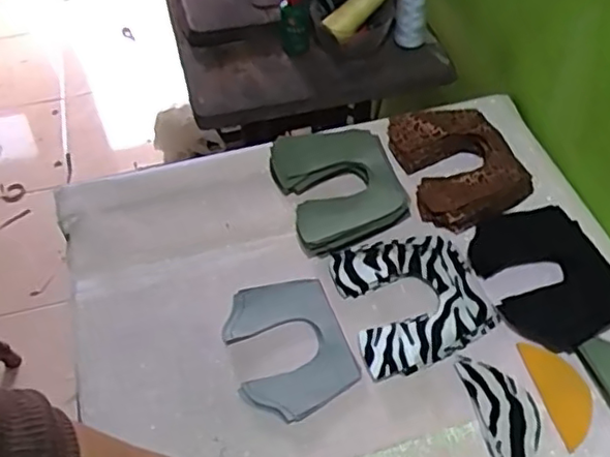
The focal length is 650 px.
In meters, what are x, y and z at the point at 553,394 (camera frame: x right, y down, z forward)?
(0.240, 0.160, 0.629)

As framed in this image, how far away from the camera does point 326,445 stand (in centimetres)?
60.4

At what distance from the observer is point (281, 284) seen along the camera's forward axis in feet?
2.354

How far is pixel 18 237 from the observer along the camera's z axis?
169.5 cm

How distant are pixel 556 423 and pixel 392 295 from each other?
200mm

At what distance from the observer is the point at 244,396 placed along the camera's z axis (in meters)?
0.630

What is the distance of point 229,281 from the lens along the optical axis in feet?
2.362

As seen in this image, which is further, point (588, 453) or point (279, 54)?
point (279, 54)

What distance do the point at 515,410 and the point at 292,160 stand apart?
0.380 meters

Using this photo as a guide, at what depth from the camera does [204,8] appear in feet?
3.522

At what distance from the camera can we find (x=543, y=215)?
2.423 feet

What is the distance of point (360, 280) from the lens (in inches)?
27.76

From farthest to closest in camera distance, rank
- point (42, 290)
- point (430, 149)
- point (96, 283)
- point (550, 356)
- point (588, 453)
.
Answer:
point (42, 290) > point (430, 149) > point (96, 283) > point (550, 356) > point (588, 453)

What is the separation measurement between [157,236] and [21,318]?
945 mm

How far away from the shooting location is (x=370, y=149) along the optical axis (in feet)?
2.604

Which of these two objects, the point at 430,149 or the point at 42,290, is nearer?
the point at 430,149

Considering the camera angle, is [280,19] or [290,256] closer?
[290,256]

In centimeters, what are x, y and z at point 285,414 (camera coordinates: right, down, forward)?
(-1.8, 17.7, 62.0)

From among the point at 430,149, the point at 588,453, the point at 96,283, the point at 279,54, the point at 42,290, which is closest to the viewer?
the point at 588,453

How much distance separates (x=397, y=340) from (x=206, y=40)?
59.6 cm

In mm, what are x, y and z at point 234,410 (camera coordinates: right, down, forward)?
(-68, 174, 621)

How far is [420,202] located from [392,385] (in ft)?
0.761

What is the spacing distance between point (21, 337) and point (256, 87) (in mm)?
963
